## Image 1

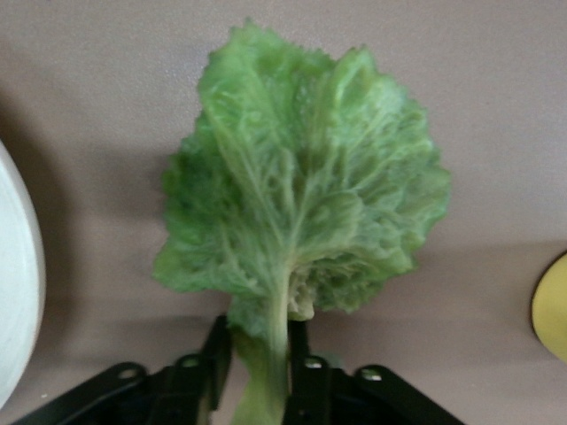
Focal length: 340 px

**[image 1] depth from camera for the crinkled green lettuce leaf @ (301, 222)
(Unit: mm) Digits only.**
118

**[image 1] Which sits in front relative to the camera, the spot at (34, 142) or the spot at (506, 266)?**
spot at (34, 142)

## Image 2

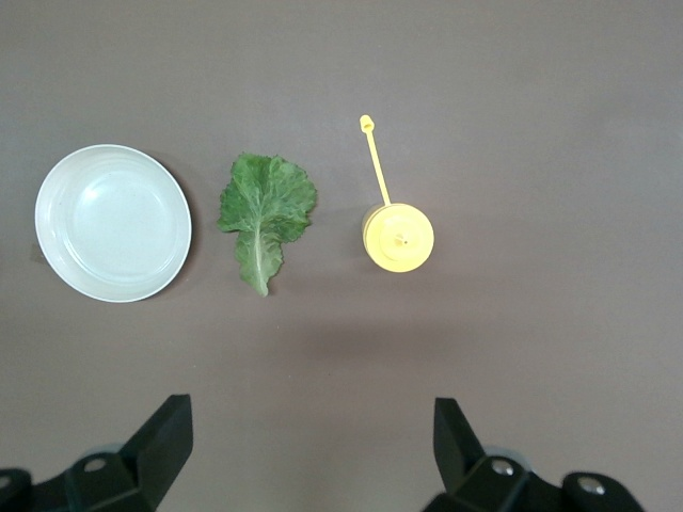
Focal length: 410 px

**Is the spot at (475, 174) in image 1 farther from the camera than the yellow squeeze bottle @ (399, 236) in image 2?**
no

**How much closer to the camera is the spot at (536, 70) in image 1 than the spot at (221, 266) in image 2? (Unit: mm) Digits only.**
402

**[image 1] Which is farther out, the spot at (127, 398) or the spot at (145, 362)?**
spot at (145, 362)

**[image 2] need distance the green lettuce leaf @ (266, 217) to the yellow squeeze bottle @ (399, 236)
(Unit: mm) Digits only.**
212

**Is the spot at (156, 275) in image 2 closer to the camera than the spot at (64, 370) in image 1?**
no

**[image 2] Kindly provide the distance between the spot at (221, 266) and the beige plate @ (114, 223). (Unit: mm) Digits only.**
148

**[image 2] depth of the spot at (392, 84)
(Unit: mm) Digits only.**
511

